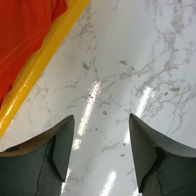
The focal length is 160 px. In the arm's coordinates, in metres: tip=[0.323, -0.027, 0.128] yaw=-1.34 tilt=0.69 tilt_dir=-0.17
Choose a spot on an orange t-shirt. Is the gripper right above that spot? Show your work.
Orange t-shirt: pixel (2, 45)
Where the gripper would land: (79, 92)
Offset right in the image ≈ -0.081 m
Offset up in the image ≈ 0.067 m
Image right, in the arm's axes = (cos(yaw), sin(yaw)) = (cos(-1.34), sin(-1.34)) = (0.229, -0.973)
Image up, in the arm's axes = (-sin(yaw), cos(yaw)) = (0.973, 0.229)
Move = offset right × image right + offset up × image up = -0.081 × (0.229, -0.973) + 0.067 × (0.973, 0.229) = (0.047, 0.094) m
Goal = tip + move = (0.323, -0.027) + (0.047, 0.094) = (0.370, 0.067) m
Distance to move = √(0.047² + 0.094²) = 0.105 m
Lined up (within 0.02 m)? 0.105 ≥ 0.02, so no
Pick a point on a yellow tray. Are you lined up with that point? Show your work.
Yellow tray: pixel (31, 79)
Where the gripper would land: (79, 92)
Offset right in the image ≈ -0.061 m
Offset up in the image ≈ 0.033 m
Image right, in the arm's axes = (cos(yaw), sin(yaw)) = (cos(-1.34), sin(-1.34)) = (0.229, -0.973)
Image up, in the arm's axes = (-sin(yaw), cos(yaw)) = (0.973, 0.229)
Move = offset right × image right + offset up × image up = -0.061 × (0.229, -0.973) + 0.033 × (0.973, 0.229) = (0.018, 0.067) m
Goal = tip + move = (0.323, -0.027) + (0.018, 0.067) = (0.341, 0.040) m
Distance to move = √(0.018² + 0.067²) = 0.069 m
Lined up (within 0.02 m)? 0.069 ≥ 0.02, so no
